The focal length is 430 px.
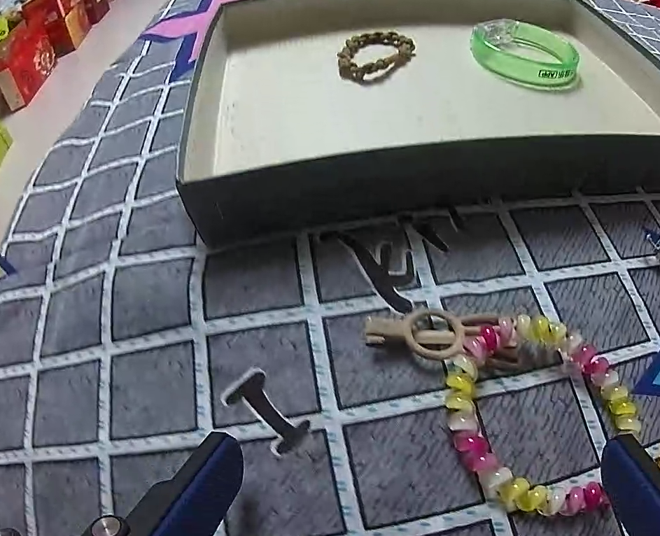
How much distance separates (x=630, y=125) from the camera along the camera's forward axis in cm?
21.0

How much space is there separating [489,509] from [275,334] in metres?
0.091

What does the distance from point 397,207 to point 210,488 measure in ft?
0.415

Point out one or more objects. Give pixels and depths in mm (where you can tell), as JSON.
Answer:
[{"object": "green bangle", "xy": [524, 56]}, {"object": "tray", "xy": [206, 113], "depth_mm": 210}]

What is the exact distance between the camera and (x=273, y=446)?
128mm

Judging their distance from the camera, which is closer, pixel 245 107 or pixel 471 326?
pixel 471 326

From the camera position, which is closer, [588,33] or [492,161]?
[492,161]

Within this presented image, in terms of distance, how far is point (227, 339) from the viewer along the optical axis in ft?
0.494

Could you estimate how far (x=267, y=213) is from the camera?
0.166 metres

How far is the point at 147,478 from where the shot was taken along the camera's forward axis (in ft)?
0.408

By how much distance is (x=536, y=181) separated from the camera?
0.172 meters

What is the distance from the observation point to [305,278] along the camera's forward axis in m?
0.161

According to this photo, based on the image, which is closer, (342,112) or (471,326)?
(471,326)

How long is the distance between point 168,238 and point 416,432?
13.0cm

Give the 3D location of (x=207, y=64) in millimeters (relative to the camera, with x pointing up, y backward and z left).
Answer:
(120, -231, 78)

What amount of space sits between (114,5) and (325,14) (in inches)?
119.50

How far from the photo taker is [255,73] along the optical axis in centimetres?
26.0

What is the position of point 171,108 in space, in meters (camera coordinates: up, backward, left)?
(0.101, -0.250, 0.104)
